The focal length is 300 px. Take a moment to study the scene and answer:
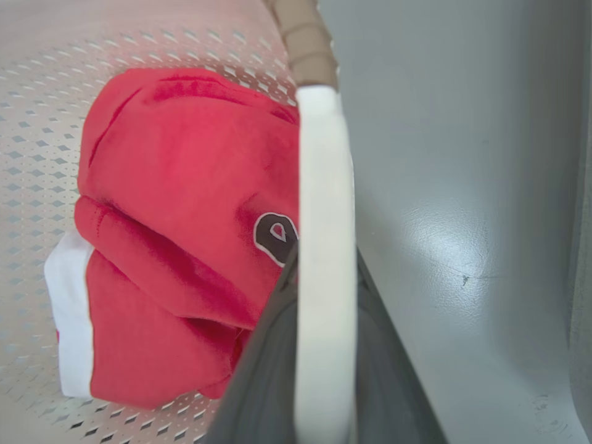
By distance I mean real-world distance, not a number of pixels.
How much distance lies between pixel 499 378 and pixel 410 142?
0.275 metres

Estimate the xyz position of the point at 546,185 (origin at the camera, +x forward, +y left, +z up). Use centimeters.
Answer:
(29.4, -25.9, 3.8)

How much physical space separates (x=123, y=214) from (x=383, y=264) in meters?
0.273

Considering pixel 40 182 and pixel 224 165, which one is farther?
pixel 40 182

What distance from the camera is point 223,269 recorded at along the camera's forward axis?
6.19 inches

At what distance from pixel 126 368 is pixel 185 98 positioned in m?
0.164

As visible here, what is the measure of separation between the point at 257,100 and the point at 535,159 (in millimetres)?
297

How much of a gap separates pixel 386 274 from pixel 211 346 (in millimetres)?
240

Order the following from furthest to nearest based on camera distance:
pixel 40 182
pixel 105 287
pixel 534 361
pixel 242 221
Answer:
pixel 534 361 > pixel 40 182 > pixel 105 287 > pixel 242 221

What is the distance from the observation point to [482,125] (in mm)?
320

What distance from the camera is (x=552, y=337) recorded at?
28.6 centimetres

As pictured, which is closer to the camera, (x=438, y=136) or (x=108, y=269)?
(x=108, y=269)

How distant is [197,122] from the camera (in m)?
0.171

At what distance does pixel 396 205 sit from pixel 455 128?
0.108 meters

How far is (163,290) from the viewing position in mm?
165

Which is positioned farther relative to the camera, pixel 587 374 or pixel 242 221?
pixel 587 374

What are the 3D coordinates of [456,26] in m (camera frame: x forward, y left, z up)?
(0.333, -0.186, 0.227)

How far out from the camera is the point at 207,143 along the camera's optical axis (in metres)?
0.166

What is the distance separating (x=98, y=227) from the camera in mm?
177

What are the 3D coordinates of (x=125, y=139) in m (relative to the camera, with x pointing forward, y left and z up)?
(0.179, 0.099, 0.048)

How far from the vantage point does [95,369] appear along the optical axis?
0.624 feet

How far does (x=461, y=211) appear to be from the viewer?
1.063ft

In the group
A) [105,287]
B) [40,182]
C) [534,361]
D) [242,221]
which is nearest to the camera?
[242,221]
